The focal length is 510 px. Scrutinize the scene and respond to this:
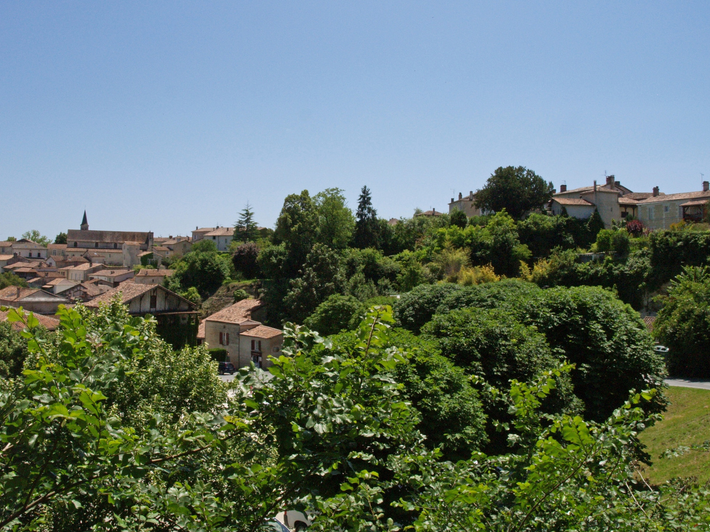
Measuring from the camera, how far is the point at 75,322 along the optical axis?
4.13 m

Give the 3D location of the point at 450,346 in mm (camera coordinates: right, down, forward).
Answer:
(2750, 2314, 14686)

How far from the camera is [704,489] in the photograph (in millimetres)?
4874

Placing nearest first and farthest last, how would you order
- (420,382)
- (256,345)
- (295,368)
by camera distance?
(295,368) → (420,382) → (256,345)

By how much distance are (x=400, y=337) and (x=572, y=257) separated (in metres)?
31.6

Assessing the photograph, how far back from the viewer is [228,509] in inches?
153

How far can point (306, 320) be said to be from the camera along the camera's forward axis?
3694 centimetres

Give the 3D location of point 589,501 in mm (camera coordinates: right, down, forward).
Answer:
(1971, 1980, 4281)

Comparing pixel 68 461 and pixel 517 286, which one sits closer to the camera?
pixel 68 461

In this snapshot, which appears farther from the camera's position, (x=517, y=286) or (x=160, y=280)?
(x=160, y=280)

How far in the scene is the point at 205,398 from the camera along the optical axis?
11473mm

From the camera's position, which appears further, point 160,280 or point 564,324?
point 160,280

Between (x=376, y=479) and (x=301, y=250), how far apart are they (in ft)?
160

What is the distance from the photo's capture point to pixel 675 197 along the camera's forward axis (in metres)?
50.0

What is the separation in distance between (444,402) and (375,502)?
7732 mm

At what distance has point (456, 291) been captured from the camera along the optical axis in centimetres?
2282

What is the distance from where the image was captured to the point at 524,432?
527 centimetres

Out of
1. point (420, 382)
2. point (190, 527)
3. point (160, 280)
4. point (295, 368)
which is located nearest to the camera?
point (190, 527)

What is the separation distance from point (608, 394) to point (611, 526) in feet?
46.1

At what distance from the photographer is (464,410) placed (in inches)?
453

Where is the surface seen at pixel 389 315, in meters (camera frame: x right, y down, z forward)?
(0.29, 0.41, 4.29)

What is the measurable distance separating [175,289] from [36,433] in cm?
6209

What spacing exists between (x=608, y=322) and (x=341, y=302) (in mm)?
23097
